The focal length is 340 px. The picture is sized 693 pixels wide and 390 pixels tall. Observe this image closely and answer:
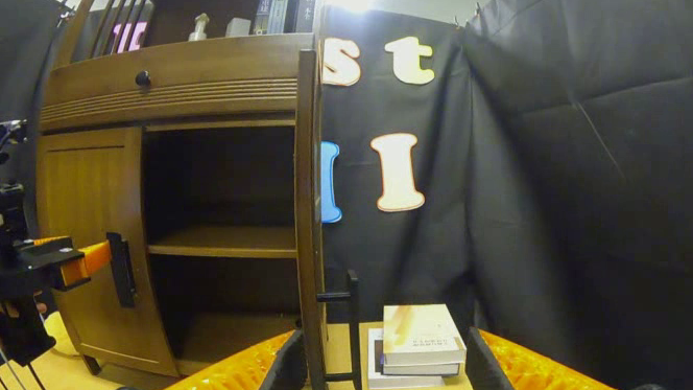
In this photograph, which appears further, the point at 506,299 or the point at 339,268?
the point at 339,268

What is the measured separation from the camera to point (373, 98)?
128.6cm

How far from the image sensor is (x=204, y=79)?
473 mm

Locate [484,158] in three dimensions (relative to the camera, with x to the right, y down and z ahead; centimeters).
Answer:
(49.2, -15.0, 111.6)

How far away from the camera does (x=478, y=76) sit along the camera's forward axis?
46.16 inches

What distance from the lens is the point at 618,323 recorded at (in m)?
0.489

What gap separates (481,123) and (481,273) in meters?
0.624

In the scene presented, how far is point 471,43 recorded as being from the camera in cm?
123.7

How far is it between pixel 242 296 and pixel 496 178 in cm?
90.3

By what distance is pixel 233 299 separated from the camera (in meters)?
0.868

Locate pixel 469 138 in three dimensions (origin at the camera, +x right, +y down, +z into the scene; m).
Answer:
(0.486, -0.258, 1.253)

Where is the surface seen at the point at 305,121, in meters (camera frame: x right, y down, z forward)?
(-0.027, -0.053, 0.209)

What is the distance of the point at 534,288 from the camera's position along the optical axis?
2.673 feet

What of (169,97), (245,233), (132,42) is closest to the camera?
(169,97)

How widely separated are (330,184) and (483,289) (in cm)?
67.2

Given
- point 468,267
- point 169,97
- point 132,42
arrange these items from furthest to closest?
1. point 468,267
2. point 132,42
3. point 169,97

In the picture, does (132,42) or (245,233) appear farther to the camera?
(132,42)

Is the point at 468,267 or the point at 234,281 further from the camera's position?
the point at 468,267

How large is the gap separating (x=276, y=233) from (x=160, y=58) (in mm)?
423

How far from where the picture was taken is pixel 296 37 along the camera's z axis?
0.486m

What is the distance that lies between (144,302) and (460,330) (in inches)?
44.02

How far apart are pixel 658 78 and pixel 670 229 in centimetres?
31.3

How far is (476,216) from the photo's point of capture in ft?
3.706
